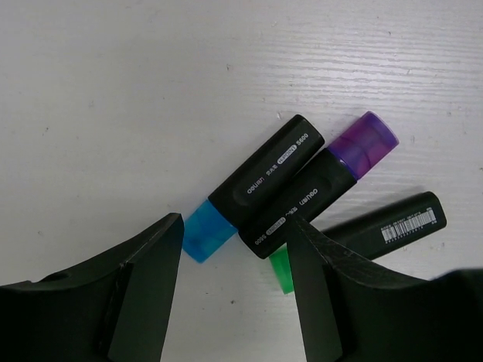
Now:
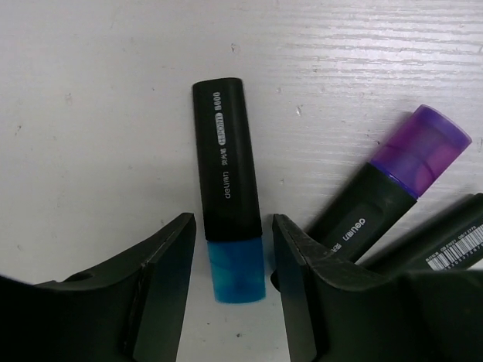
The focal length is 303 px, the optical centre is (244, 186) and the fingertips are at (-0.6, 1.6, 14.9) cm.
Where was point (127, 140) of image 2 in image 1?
[139, 139]
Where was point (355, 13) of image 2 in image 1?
[319, 44]
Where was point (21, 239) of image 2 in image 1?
[42, 226]
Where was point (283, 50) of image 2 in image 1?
[266, 70]
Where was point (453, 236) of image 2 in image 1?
[403, 216]
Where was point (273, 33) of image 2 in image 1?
[258, 57]
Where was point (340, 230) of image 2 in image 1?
[297, 197]
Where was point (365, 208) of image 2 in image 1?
[319, 181]
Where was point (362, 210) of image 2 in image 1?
[315, 183]
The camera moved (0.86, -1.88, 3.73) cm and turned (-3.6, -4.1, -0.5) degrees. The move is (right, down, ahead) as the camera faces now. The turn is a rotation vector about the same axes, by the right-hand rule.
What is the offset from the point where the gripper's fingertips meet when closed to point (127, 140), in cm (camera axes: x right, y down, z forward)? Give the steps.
In image 1: (139, 139)
Lens distortion: small
Corrected for the turn = (139, 139) rotated by (3.6, 4.1, 0.5) degrees = (162, 120)
Disparity in x = 162 - 127 = 35 px
Pixels from centre = 162 - 244 = -82 px
Depth = (focal length * move right - pixels from centre * move ahead) / disparity = (303 * 0.86 - (-82) * 3.73) / 35 = (260.58 - (-305.86)) / 35 = 566.44 / 35 = 16.2 cm
Right of the camera = (x - centre x) * depth / focal length = (127 - 244) * 16.2 / 303 = -6.3 cm
Down from the camera = (y - centre y) * depth / focal length = (140 - 186) * 16.2 / 303 = -2.5 cm
Offset = (right, down, depth) - fingertips = (-6.3, -2.5, 16.2) - (-0.6, 1.6, 14.9) = (-5.7, -4.1, 1.3) cm
Is that point where the fingertips would close? no
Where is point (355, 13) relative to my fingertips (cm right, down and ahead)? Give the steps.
In image 1: (319, 44)
Lens distortion: small
Corrected for the turn = (319, 44) rotated by (3.6, 4.1, 0.5) degrees = (347, 17)
Disparity in x = 347 - 355 = -8 px, too small to triangulate
Depth by eye ~ 13.2 cm
Right of the camera = (x - centre x) * depth / focal length = (355 - 244) * 13.2 / 303 = 4.8 cm
Down from the camera = (y - centre y) * depth / focal length = (13 - 186) * 13.2 / 303 = -7.5 cm
Offset = (right, down, depth) - fingertips = (4.8, -7.5, 13.2) - (-0.6, 1.6, 14.9) = (5.4, -9.1, -1.7) cm
Is that point where the fingertips would close? no
